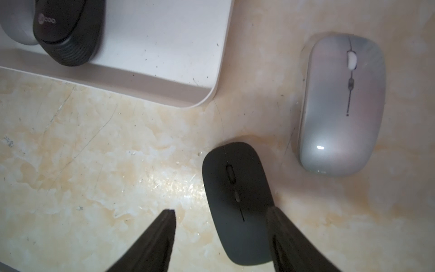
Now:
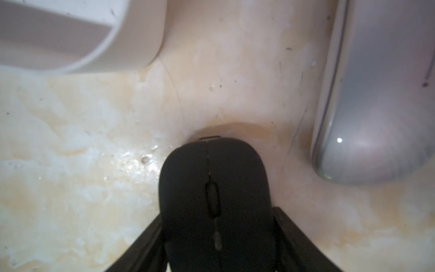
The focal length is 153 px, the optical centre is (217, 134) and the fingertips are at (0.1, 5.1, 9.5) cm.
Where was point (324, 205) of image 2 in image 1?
[312, 191]
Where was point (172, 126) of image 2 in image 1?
[216, 135]
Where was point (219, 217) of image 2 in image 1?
[235, 183]
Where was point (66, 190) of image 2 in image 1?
[154, 169]
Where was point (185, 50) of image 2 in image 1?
[226, 96]
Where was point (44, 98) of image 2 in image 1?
[154, 118]
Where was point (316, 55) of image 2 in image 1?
[298, 99]
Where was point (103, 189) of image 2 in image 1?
[174, 170]
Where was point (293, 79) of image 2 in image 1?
[285, 111]
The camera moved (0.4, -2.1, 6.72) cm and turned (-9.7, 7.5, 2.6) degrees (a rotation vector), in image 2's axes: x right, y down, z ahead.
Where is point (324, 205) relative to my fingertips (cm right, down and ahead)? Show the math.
Same point in image 1: (312, 191)
Lens distortion: small
With the camera's turn undone = (312, 191) rotated by (9.7, -7.5, -2.6) degrees = (285, 157)
Parallax in y = 157 - 205 = -48 px
Pixels from centre = 157 - 134 = 23 px
Depth = (focal length * move down - pixels from centre * move ahead) / parallax = (153 * (-2.1) - 23 * 6.72) / (-48) = (-321.3 - 154.56) / (-48) = -475.86 / (-48) = 9.9 cm
Right of the camera: about 7.0 cm
Down from the camera: about 4.3 cm
From the fingertips = (right, down, depth) - fingertips = (7.0, 4.3, 9.9) - (0.1, 5.1, 9.5) = (6.9, -0.8, 0.4) cm
Would the fingertips close on that exact spot? no
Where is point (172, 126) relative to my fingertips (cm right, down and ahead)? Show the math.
Same point in image 1: (216, 135)
Lens distortion: small
With the camera's turn undone = (216, 135) rotated by (9.7, -7.5, -2.6) degrees = (195, 109)
Parallax in x = 195 - 172 = 23 px
Pixels from centre = 195 - 217 = -22 px
Depth = (focal length * move right - pixels from centre * move ahead) / parallax = (153 * 0.4 - (-22) * 6.72) / 23 = (61.2 - (-147.84)) / 23 = 209.04 / 23 = 9.1 cm
Right of the camera = (x - centre x) * depth / focal length = (172 - 217) * 9.1 / 153 = -2.7 cm
Down from the camera = (y - centre y) * depth / focal length = (126 - 134) * 9.1 / 153 = -0.5 cm
From the fingertips = (right, down, depth) - fingertips = (-2.7, -0.5, 9.1) - (0.1, 5.1, 9.5) = (-2.8, -5.6, -0.4) cm
Would the fingertips close on that exact spot? no
